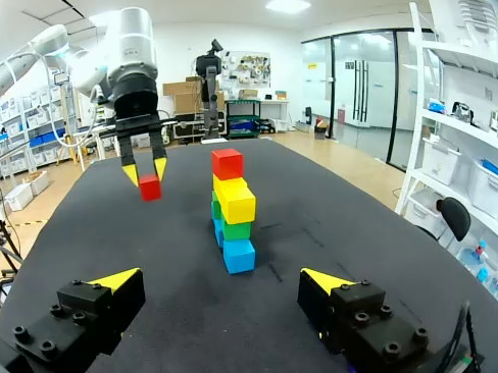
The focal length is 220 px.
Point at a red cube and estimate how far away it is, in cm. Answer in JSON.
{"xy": [149, 189], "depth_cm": 30.5}
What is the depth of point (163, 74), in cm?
361.3
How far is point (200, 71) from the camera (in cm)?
228.2
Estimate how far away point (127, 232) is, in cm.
30.9
